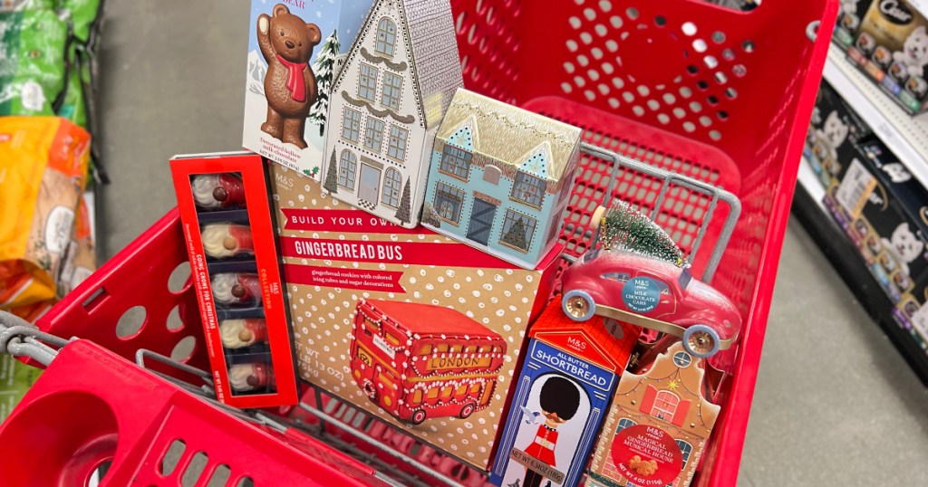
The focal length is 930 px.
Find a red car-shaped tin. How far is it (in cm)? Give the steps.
Location: (651, 299)
Endpoints: (565, 271), (739, 329)
Size in the image = sqrt((739 - 565)^2 + (329 - 271)^2) = 183 px
Real size: about 14.1 cm
Distance from the camera = focal length * real size / size in the image = 930 * 14.1 / 183 = 71.7 cm
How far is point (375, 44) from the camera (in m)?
0.71
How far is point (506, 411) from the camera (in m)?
0.81
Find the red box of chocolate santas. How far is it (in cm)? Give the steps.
Location: (237, 277)
Endpoints: (214, 155), (262, 405)
Size in the image = sqrt((262 - 214)^2 + (405 - 155)^2) = 255 px
Real size: about 22.9 cm
Distance from the camera = focal length * real size / size in the image = 930 * 22.9 / 255 = 83.5 cm
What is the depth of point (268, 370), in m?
0.89
